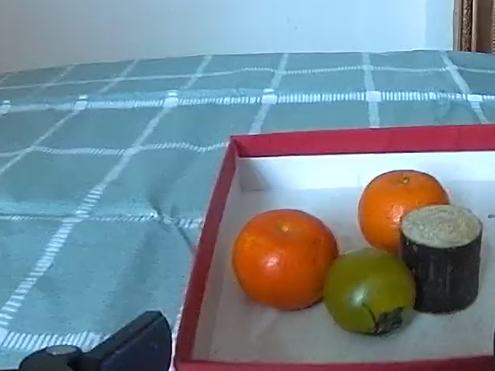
As the camera sees it, how much left or right, up or down, and forward or back does the dark cut cylinder at pixel x=440, y=239 need to travel to get to the green citrus fruit at pixel x=368, y=288? Use meters. Positive means right and up and forward. (-0.029, -0.016, -0.015)
Is the dark cut cylinder at pixel x=440, y=239 narrow enough to be grasped by fingers that can open only to 0.021m? No
Can you confirm whether the green citrus fruit at pixel x=368, y=288 is wider than 0.06m? No
